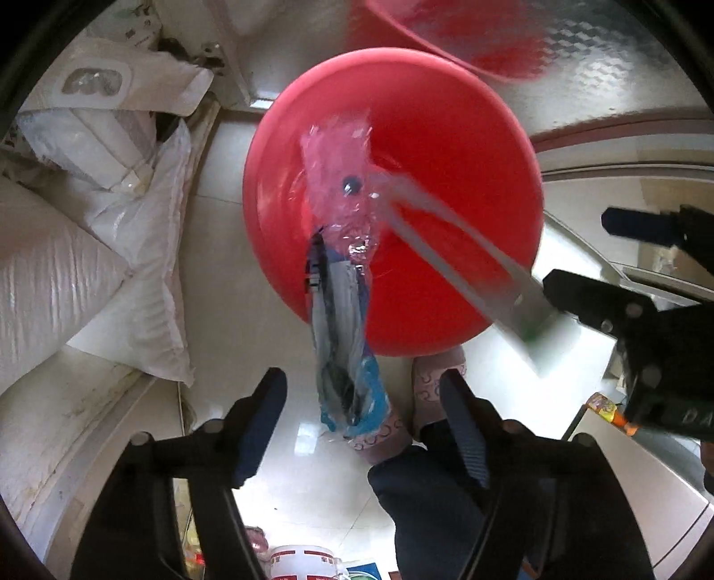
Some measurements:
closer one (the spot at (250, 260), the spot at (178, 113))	the spot at (178, 113)
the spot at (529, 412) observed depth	0.524 m
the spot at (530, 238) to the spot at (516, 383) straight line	0.431 m
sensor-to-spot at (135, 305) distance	0.213 m
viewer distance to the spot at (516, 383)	0.491 m
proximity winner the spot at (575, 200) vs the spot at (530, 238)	the spot at (530, 238)
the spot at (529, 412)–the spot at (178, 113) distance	0.812 m
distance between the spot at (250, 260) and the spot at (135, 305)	0.156 m
